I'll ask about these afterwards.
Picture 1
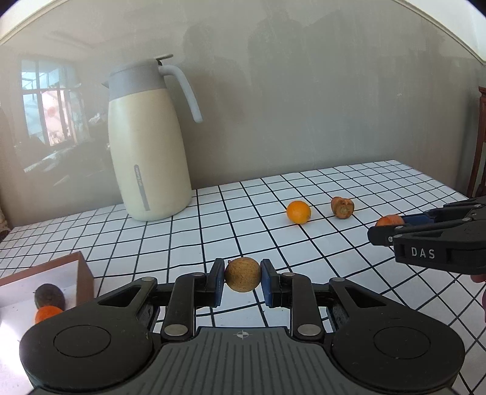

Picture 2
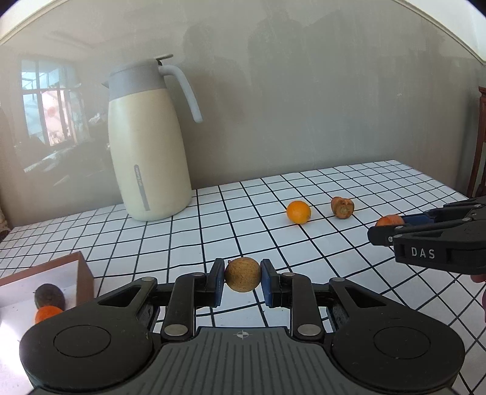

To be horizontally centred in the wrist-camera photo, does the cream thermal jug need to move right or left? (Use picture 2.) right
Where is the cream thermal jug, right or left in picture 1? left
